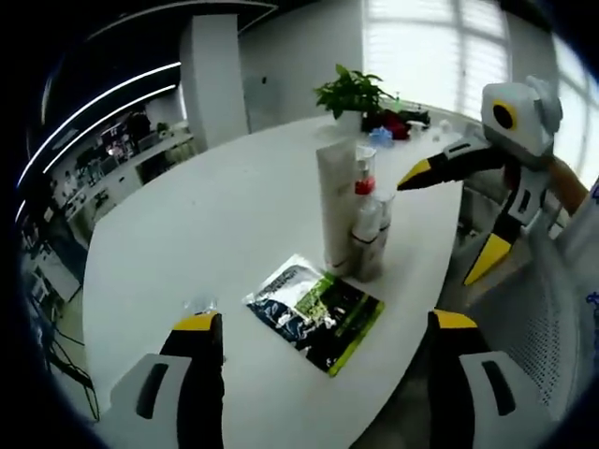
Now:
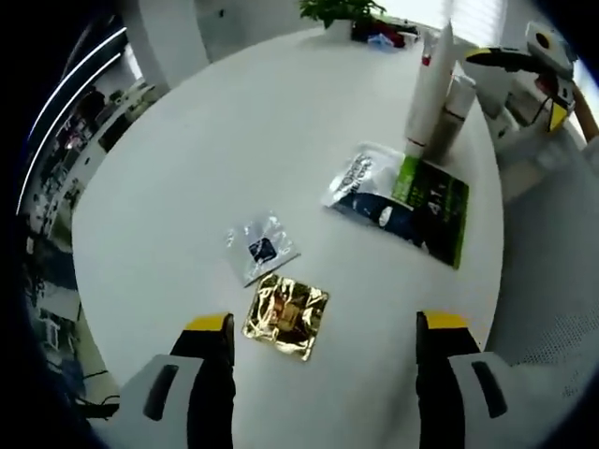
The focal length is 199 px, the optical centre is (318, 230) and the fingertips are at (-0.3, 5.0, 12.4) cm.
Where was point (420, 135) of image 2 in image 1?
[331, 257]
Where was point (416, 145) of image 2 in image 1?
[330, 265]
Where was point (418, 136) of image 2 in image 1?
[330, 258]
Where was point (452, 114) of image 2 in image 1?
[358, 239]
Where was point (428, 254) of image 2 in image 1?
[305, 358]
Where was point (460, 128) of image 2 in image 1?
[374, 249]
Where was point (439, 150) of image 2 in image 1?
[355, 269]
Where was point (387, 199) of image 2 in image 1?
[289, 309]
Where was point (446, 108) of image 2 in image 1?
[353, 233]
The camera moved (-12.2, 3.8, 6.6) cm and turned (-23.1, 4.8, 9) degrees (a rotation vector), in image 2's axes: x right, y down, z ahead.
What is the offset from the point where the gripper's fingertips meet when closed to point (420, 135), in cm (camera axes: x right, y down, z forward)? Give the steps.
Same point in image 1: (331, 257)
Lens distortion: too large to triangulate
Depth by eye ≈ 18.1 cm
Right of the camera ≈ 11.3 cm
Down from the camera ≈ -10.6 cm
From the fingertips = (right, down, depth) - fingertips = (11.3, -10.6, 18.1) - (-0.3, 5.0, 12.4) = (11.6, -15.6, 5.7) cm
If I closed now, would that point be between the fingertips? no
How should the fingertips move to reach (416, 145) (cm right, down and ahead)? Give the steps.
Same point in image 1: (330, 265)
Lens distortion: too large to triangulate
Depth by eye ≈ 19.5 cm
Right of the camera ≈ 11.4 cm
Down from the camera ≈ -9.9 cm
From the fingertips = (right, down, depth) - fingertips = (11.4, -9.9, 19.5) - (-0.3, 5.0, 12.4) = (11.7, -14.9, 7.1) cm
If I closed now, would that point be between the fingertips? no
